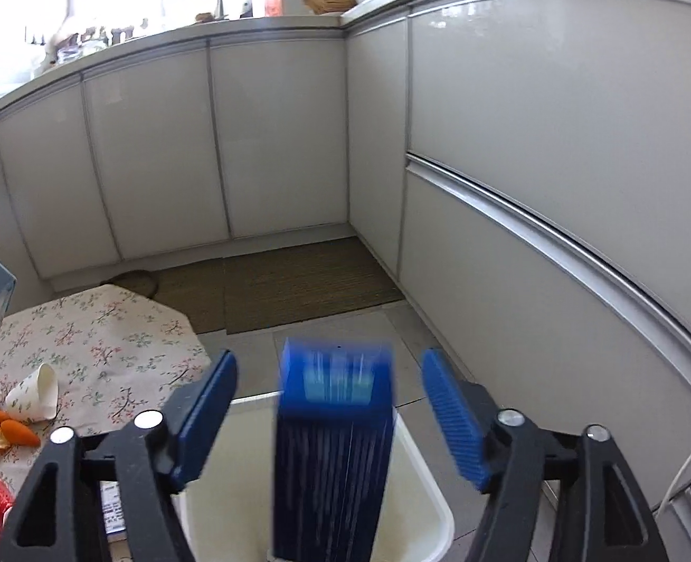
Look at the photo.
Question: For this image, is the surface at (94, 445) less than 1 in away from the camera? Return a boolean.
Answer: False

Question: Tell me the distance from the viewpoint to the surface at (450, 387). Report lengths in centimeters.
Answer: 9.3 cm.

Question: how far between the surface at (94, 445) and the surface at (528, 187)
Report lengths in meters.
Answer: 0.445 m.

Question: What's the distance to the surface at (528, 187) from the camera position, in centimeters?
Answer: 34.9 cm.

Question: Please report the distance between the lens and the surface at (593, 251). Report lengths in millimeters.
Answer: 271 mm.

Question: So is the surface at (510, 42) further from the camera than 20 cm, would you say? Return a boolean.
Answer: True

